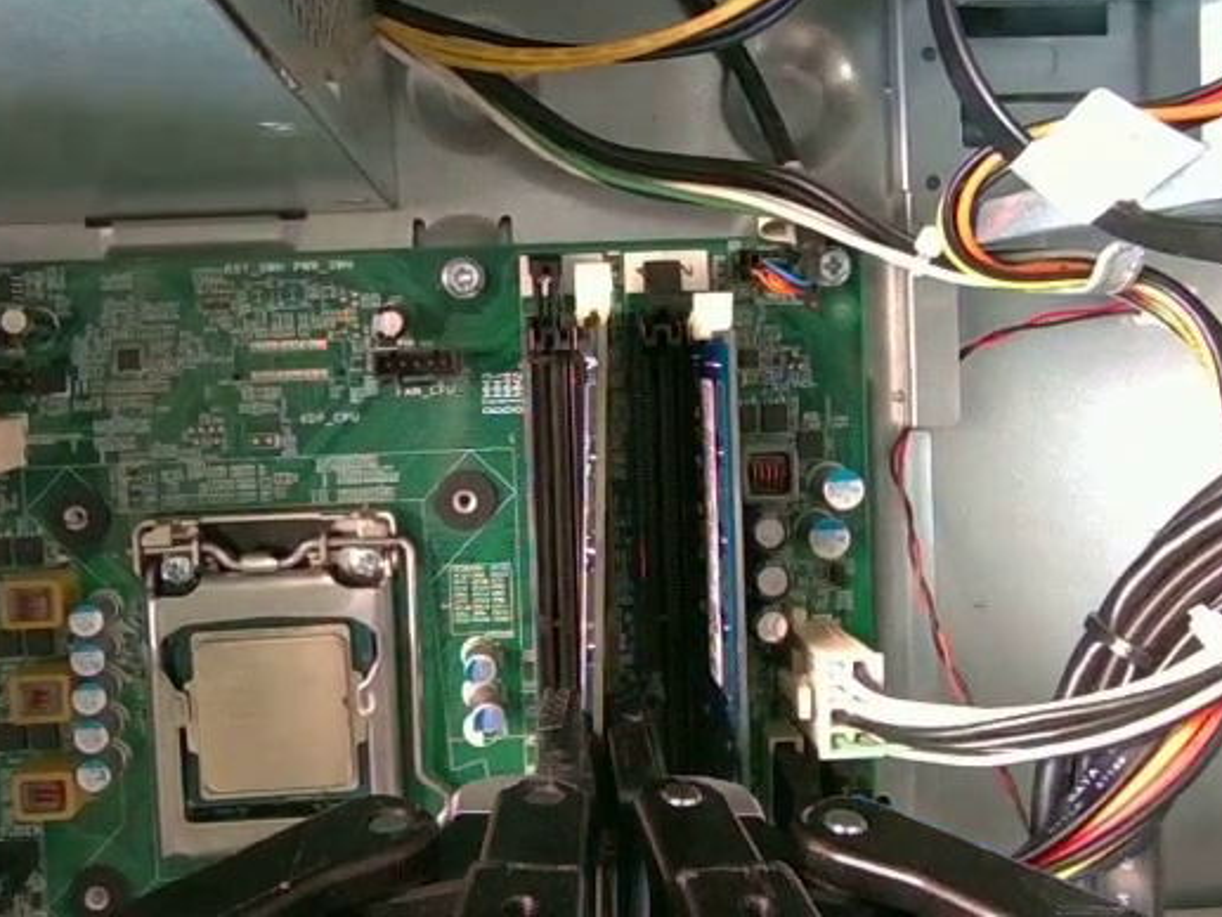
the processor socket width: 1.3 in
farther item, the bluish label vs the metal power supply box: The bluish label
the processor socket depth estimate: 7.0 in
